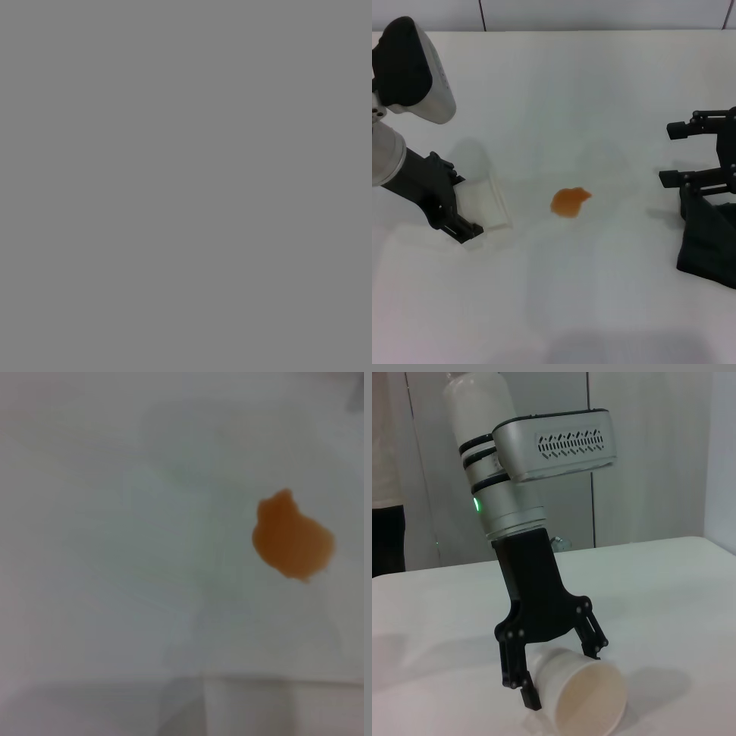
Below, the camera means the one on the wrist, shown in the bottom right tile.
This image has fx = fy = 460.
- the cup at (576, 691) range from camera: 0.408 metres
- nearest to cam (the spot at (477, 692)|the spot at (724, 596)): The spot at (477, 692)
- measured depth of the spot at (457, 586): 0.754 metres
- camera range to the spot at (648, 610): 0.641 metres
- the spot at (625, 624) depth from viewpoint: 0.608 metres
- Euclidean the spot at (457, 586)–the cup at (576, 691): 0.395 metres
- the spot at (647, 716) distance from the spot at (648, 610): 0.215 metres
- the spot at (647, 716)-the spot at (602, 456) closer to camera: The spot at (602, 456)
